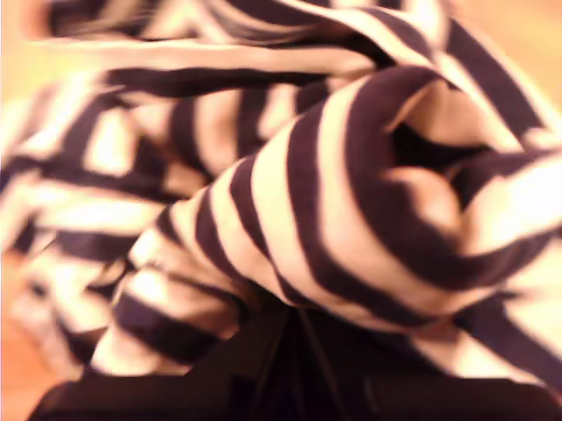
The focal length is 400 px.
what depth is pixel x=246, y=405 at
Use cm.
6.4 cm
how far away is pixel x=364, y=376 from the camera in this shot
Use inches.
3.0 in
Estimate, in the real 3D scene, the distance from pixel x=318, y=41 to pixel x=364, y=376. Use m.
0.095 m
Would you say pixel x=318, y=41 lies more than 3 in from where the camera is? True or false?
true
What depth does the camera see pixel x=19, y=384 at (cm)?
16.8 cm
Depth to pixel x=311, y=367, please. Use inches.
3.8 in
